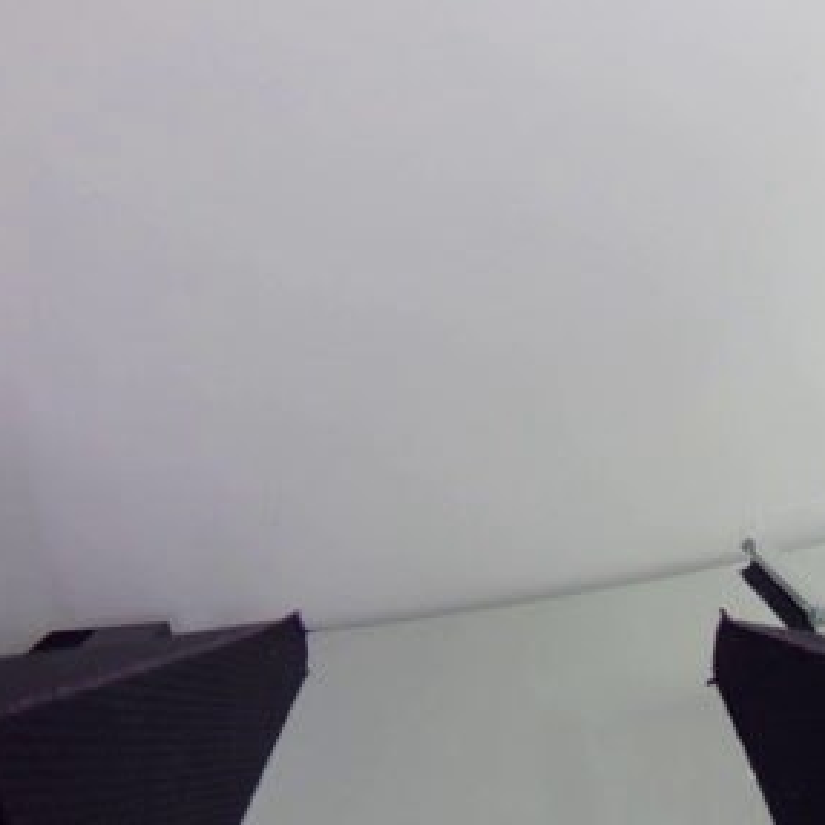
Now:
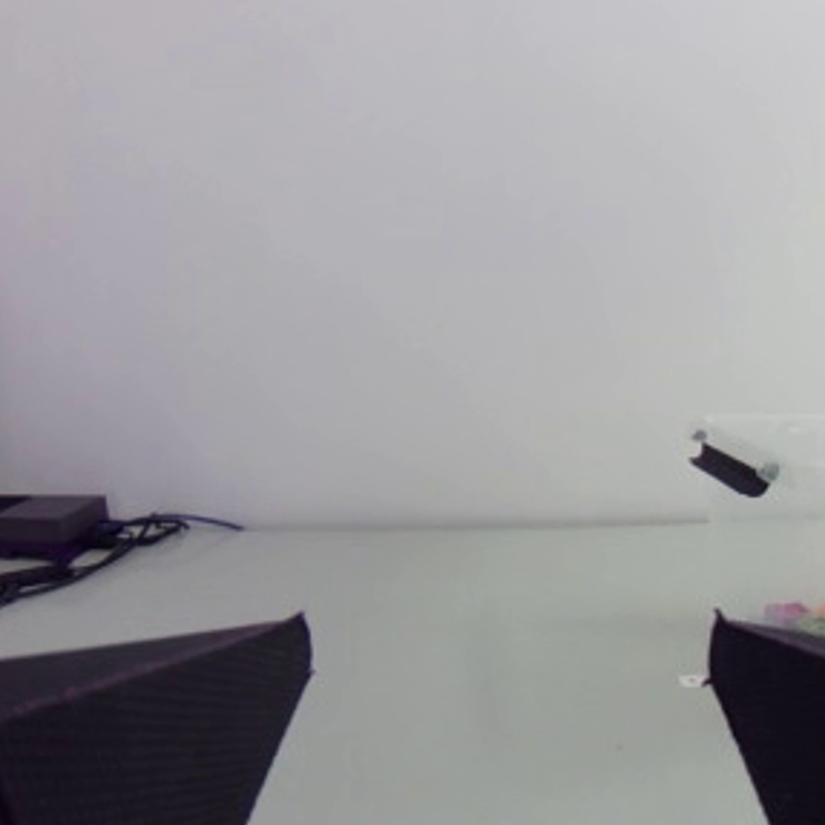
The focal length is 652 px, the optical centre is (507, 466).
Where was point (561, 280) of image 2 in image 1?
[580, 341]
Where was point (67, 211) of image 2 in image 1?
[63, 348]
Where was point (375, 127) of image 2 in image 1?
[356, 213]
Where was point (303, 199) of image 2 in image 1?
[299, 302]
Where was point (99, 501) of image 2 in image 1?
[163, 626]
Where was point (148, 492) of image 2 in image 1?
[207, 610]
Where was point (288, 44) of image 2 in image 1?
[247, 137]
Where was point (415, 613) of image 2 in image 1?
[491, 722]
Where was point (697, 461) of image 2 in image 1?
[746, 575]
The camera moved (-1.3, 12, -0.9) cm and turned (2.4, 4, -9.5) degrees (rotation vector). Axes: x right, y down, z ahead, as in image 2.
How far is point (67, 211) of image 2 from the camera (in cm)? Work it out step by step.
In image 1: (63, 348)
Lens distortion: too large to triangulate
Depth by eye ≈ 70.6 cm
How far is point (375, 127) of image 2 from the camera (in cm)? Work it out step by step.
In image 1: (356, 213)
Lens distortion: too large to triangulate
Depth by eye ≈ 70.3 cm
